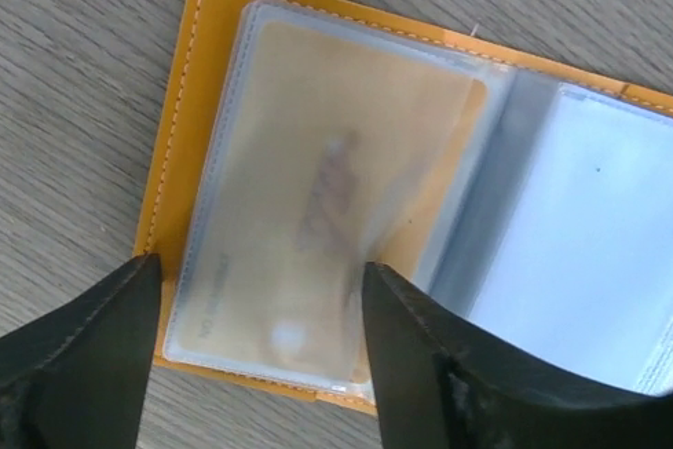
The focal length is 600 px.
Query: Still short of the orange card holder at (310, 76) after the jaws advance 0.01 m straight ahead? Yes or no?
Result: yes
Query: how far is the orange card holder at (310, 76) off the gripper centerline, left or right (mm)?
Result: Roughly 13 mm right.
